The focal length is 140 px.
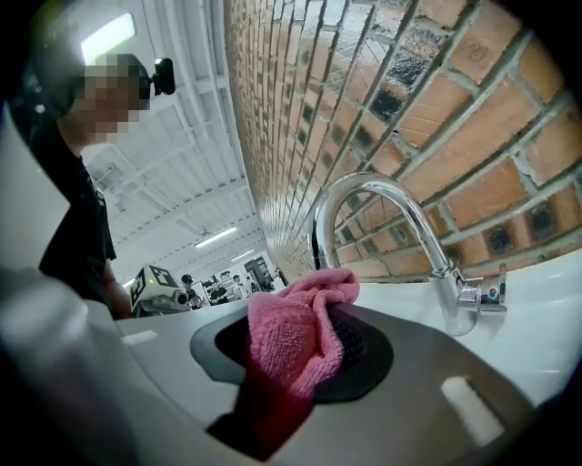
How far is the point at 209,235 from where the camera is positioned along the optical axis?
3.507m

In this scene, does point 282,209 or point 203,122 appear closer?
point 282,209

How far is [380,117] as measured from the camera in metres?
0.160

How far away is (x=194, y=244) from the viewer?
3506 millimetres

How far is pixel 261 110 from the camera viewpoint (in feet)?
1.690

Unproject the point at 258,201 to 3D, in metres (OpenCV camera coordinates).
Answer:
(-0.502, -0.431, 1.946)

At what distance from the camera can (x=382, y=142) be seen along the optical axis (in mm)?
182

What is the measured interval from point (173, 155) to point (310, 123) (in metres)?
2.141

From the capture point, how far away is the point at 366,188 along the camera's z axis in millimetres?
127

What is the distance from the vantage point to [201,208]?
271.6 cm

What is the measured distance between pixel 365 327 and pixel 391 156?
24.6 cm

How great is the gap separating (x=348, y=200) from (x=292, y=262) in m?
1.268

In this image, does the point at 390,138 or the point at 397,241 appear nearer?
the point at 390,138

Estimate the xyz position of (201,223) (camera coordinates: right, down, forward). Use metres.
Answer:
(-2.330, -0.196, 3.115)

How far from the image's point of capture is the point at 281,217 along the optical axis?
3.488ft

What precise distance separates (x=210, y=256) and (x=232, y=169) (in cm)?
323.0

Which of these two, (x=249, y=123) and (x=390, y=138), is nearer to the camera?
(x=390, y=138)
